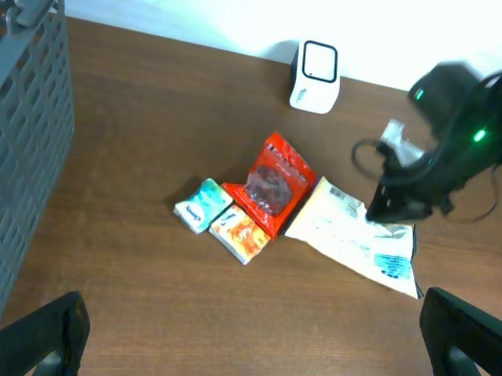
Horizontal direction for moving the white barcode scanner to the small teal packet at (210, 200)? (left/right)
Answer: left
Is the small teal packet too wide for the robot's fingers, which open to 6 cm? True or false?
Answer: false
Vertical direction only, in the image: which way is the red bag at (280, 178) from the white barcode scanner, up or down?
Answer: down
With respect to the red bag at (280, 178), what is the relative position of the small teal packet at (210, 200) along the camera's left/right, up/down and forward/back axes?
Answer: left 10.5 cm; down 3.3 cm; back 4.9 cm
